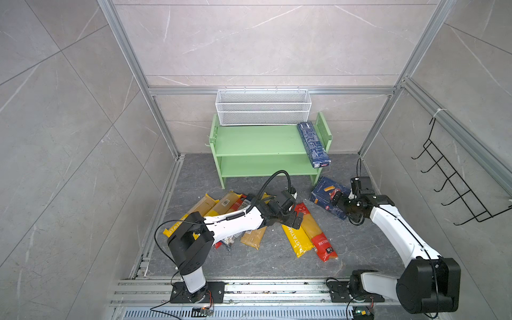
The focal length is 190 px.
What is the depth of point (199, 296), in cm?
65.7
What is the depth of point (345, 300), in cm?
73.0
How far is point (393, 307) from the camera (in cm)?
72.7
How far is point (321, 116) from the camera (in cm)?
88.5
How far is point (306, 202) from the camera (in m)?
1.008
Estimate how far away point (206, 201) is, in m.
0.987
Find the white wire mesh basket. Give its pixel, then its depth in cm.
(260, 109), 101.9 cm
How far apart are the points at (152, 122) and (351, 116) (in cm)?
107.6
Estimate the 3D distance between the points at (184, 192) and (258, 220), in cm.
63.0
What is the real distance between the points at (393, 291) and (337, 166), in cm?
75.5
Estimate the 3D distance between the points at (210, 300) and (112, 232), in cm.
45.0
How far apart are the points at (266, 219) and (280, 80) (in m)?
0.658
